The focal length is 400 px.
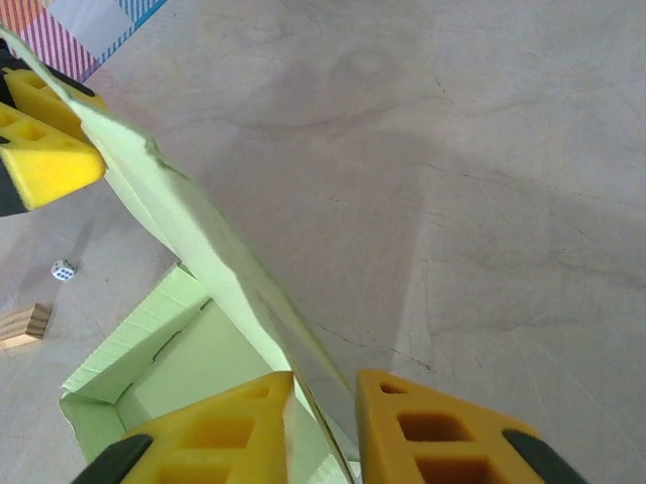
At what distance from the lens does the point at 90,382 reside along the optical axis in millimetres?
241

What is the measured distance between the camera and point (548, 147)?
225 millimetres

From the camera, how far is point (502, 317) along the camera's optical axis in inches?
7.53

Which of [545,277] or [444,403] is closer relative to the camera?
[444,403]

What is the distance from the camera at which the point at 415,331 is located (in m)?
0.205

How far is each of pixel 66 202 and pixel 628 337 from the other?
1.583 feet

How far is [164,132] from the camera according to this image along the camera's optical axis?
1.340ft

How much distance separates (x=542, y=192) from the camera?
21.3 centimetres

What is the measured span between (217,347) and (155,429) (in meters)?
0.191

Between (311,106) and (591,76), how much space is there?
7.70 inches

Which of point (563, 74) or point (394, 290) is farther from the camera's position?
point (563, 74)

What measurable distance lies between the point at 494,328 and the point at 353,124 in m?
0.180

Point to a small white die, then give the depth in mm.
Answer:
(63, 269), 344 mm

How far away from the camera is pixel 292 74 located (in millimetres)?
366

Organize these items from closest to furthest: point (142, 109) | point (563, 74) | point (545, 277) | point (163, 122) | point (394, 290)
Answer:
point (545, 277) < point (394, 290) < point (563, 74) < point (163, 122) < point (142, 109)

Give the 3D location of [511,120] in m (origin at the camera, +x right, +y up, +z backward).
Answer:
(0.119, 0.076, -0.244)

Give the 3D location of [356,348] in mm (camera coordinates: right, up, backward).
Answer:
(21, -56, -213)

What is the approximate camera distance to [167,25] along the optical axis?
55.1 cm
